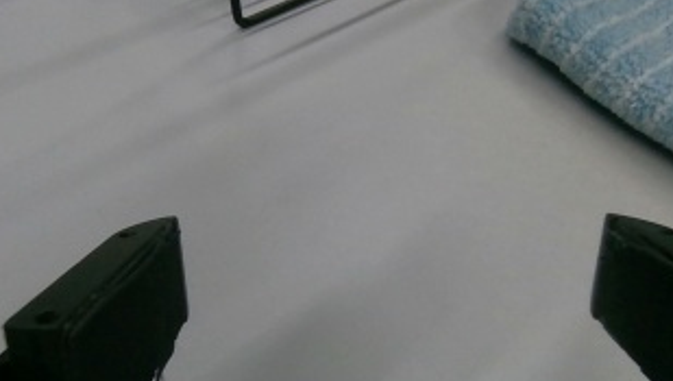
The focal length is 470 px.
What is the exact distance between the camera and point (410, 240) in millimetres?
161

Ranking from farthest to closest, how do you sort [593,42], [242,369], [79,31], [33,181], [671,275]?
[79,31]
[593,42]
[33,181]
[242,369]
[671,275]

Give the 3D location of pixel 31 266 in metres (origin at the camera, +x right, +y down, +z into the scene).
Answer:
(-0.096, 0.024, 0.148)

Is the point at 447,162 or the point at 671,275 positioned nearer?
the point at 671,275

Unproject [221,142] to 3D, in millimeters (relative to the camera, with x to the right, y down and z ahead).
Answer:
(-44, -18, 182)

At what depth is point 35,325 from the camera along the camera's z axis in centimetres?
6.1

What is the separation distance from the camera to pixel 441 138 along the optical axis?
0.190 metres

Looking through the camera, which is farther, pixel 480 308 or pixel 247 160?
pixel 247 160

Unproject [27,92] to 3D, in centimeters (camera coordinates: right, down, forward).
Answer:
(-12.5, -4.0, 19.3)

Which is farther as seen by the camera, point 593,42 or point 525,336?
point 593,42

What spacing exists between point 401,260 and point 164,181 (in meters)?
0.089

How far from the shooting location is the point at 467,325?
0.144m

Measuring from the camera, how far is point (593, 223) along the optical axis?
16.9 cm

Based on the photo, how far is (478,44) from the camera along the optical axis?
0.742ft

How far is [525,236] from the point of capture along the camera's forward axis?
0.164 metres

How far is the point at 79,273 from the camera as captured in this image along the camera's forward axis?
0.073 metres

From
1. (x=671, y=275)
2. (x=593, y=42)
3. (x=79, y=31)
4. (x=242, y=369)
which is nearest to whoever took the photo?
(x=671, y=275)

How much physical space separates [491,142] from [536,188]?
26mm

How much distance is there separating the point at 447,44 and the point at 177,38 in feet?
0.409

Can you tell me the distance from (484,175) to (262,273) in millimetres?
91

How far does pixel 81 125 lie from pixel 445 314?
0.499 feet

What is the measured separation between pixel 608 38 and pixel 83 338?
0.691 ft

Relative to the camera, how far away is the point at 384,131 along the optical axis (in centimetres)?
19.0
